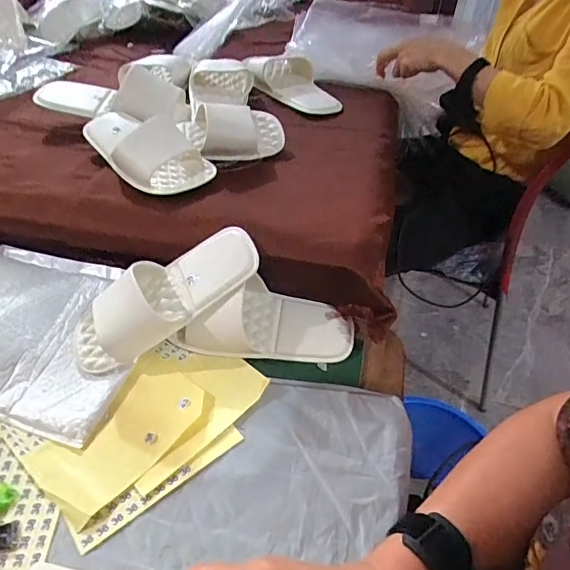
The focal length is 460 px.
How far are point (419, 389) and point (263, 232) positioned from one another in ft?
3.068

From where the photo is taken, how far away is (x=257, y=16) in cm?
115.2

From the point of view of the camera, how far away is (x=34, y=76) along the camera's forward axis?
87.4 cm

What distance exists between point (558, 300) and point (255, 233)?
1.437 metres

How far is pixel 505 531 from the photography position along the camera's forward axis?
0.317 meters

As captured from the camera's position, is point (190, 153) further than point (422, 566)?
Yes

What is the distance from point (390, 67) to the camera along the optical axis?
86.7 centimetres

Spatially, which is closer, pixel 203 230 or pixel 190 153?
pixel 203 230

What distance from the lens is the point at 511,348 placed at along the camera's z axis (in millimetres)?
1427

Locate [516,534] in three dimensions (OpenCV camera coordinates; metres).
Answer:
(0.162, 0.174, 0.319)

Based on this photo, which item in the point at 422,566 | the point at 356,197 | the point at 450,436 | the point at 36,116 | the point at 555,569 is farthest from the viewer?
the point at 450,436

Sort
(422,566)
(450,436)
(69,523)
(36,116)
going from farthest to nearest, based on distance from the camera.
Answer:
(450,436), (36,116), (69,523), (422,566)

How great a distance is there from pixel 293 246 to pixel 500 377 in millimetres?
1066

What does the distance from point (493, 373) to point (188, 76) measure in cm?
114.9

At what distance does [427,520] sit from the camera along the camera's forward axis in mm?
314

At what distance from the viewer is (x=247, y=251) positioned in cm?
52.3

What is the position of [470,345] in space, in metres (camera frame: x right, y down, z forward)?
(0.577, 0.188, 1.418)

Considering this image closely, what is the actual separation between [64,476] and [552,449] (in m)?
0.427

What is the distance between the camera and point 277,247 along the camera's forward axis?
21.65 inches

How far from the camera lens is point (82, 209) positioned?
589 mm

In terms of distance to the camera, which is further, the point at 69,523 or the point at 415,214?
the point at 415,214

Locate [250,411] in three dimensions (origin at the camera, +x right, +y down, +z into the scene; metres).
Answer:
(-0.037, 0.135, 0.486)

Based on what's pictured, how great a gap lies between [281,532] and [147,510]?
4.85 inches
